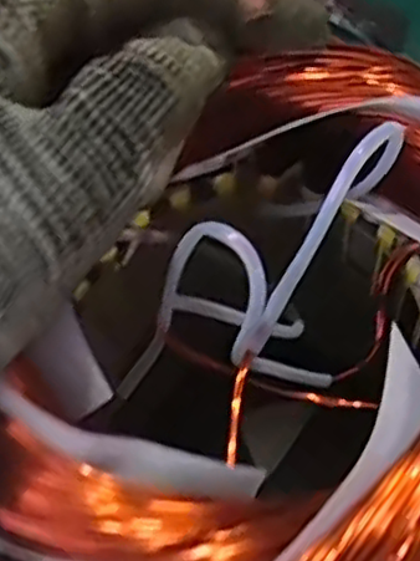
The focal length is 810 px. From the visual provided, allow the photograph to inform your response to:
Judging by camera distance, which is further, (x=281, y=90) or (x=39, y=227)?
(x=281, y=90)

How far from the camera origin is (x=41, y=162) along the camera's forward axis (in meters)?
0.14

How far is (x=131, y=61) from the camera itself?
0.512 feet

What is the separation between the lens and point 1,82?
143 millimetres

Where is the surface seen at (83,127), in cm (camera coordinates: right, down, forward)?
(-2.2, -2.7, 14.3)

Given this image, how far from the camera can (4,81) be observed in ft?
0.47

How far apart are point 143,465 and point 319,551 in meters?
0.03

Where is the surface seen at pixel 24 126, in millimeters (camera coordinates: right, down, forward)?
(-31, -26, 139)

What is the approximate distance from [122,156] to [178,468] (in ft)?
0.18

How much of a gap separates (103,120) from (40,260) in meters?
0.03

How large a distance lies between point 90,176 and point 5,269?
0.82 inches

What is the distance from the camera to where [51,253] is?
13.8 centimetres

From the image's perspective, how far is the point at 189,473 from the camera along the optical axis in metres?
0.14

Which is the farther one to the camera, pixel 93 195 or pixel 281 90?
pixel 281 90

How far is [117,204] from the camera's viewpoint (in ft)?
0.47

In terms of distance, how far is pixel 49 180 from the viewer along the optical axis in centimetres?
13.6

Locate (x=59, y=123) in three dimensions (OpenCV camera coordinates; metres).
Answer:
(-0.026, -0.027, 0.140)

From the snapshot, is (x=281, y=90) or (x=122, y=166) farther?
(x=281, y=90)

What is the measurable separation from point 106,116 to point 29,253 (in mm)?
30

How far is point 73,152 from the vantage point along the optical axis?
139mm
